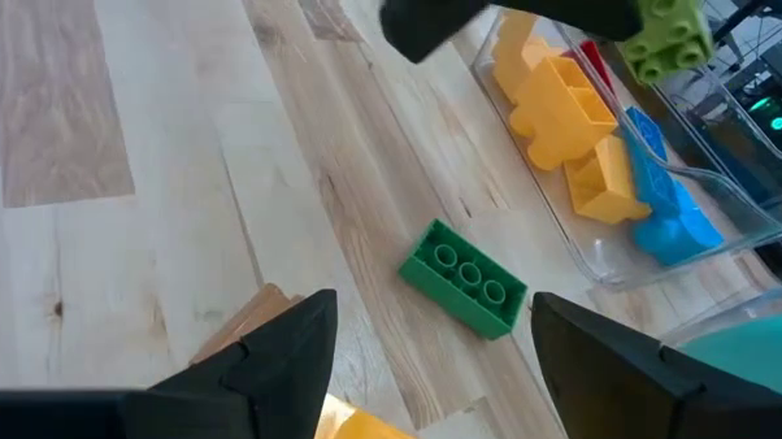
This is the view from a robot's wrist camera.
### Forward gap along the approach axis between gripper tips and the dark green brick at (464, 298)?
93 mm or so.

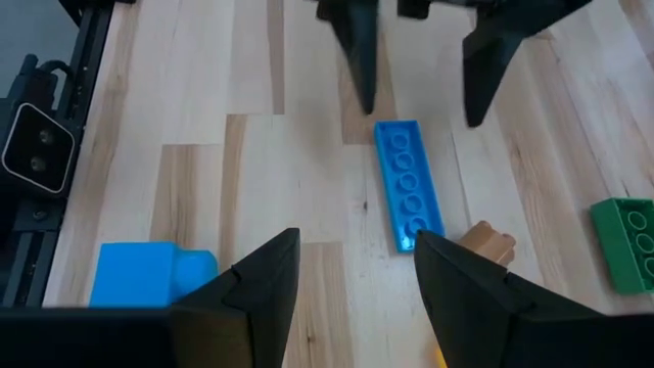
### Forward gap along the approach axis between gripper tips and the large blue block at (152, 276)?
51 mm or so.

